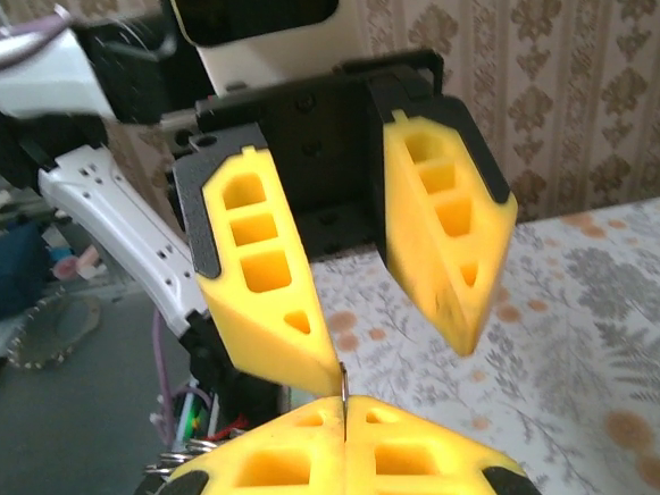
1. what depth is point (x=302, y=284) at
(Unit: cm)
approximately 10.2 centimetres
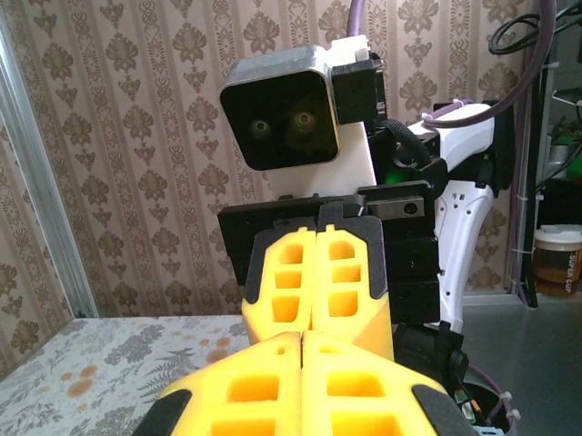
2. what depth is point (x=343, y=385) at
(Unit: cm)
approximately 7.3 centimetres
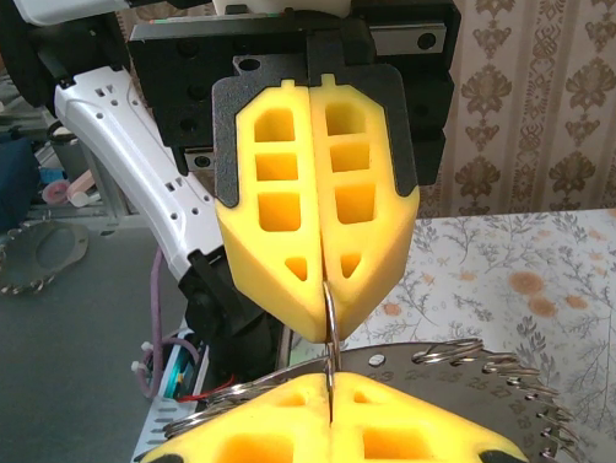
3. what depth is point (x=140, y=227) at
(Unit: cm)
approximately 73.3 centimetres
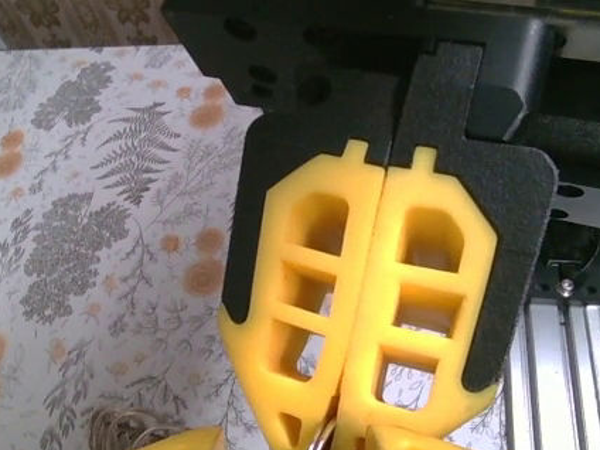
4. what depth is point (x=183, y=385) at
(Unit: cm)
approximately 43.9 centimetres
